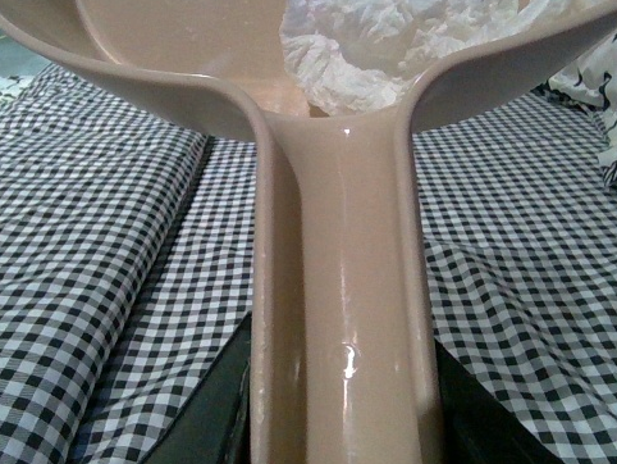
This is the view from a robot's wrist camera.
[request] Verify: the trash @ (388, 22) has smaller depth from the camera than the point at (492, 406).
[reply] Nope.
[request] From where the camera is, is the pale pink dustpan @ (342, 290) the more distant one compared to the point at (594, 404)?
[reply] Nope.
[request] What's the distance to the point at (556, 359) from the camera position?
[reply] I'd estimate 47.3 cm.
[request] How far does the camera sit from the point at (558, 68)?
[reply] Close to 10.8 cm.
